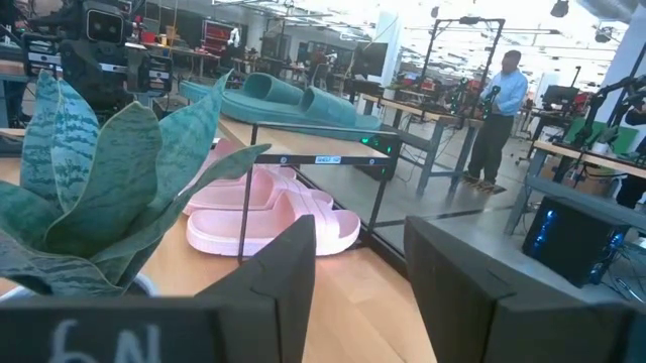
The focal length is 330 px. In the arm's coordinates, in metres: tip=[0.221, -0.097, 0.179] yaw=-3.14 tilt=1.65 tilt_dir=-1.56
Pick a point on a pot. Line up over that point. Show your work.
Pot: at (142, 287)
Going straight down, the gripper lands: below the image
Gap right in the image ≈ -0.121 m
Gap up in the image ≈ 0.103 m
Image right, in the arm's axes = (cos(yaw), sin(yaw)) = (cos(-3.14), sin(-3.14)) = (-1.000, -0.002)
Image up, in the arm's axes = (-sin(yaw), cos(yaw)) = (0.002, -1.000)
Move = gap right × image right + gap up × image up = -0.121 × (-1.000, -0.002) + 0.103 × (0.002, -1.000) = (0.121, -0.103) m
New position = tip + move = (0.221, -0.097) + (0.121, -0.103) = (0.342, -0.200) m
Distance to move = √(0.121² + (-0.103)²) = 0.159 m
Lined up to begin with (within 0.02 m)? 0.159 ≥ 0.02, so no
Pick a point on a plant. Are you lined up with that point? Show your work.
Plant: at (91, 211)
Going straight down, the gripper lands: below the image
Gap right in the image ≈ -0.117 m
Gap up in the image ≈ 0.043 m
Image right, in the arm's axes = (cos(yaw), sin(yaw)) = (cos(-3.14), sin(-3.14)) = (-1.000, -0.002)
Image up, in the arm's axes = (-sin(yaw), cos(yaw)) = (0.002, -1.000)
Move = gap right × image right + gap up × image up = -0.117 × (-1.000, -0.002) + 0.043 × (0.002, -1.000) = (0.117, -0.043) m
New position = tip + move = (0.221, -0.097) + (0.117, -0.043) = (0.338, -0.140) m
Distance to move = √(0.117² + (-0.043)²) = 0.125 m
Lined up (within 0.02 m)? 0.125 ≥ 0.02, so no
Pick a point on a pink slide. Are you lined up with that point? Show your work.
Pink slide: at (214, 225)
Going straight down, the gripper lands: below the image
Gap right in the image ≈ -0.132 m
Gap up in the image ≈ 0.314 m
Image right, in the arm's axes = (cos(yaw), sin(yaw)) = (cos(-3.14), sin(-3.14)) = (-1.000, -0.002)
Image up, in the arm's axes = (-sin(yaw), cos(yaw)) = (0.002, -1.000)
Move = gap right × image right + gap up × image up = -0.132 × (-1.000, -0.002) + 0.314 × (0.002, -1.000) = (0.133, -0.314) m
New position = tip + move = (0.221, -0.097) + (0.133, -0.314) = (0.354, -0.411) m
Distance to move = √(0.133² + (-0.314)²) = 0.341 m
Lined up (within 0.02 m)? 0.341 ≥ 0.02, so no
